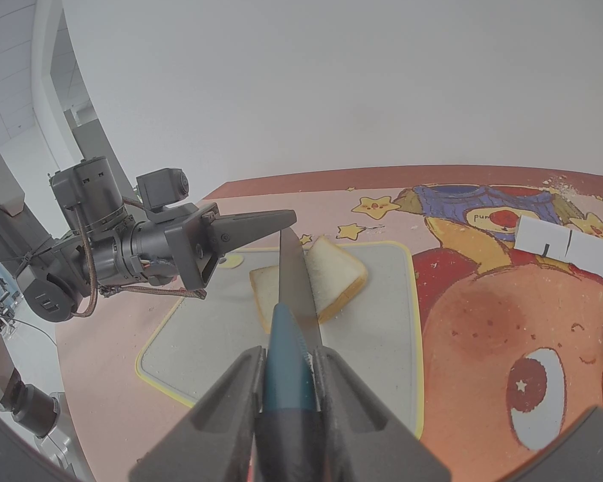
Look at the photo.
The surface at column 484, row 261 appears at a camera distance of 174 millimeters.
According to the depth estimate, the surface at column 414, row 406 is 105 millimeters from the camera.
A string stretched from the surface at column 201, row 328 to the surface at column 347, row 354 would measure 142 millimeters.
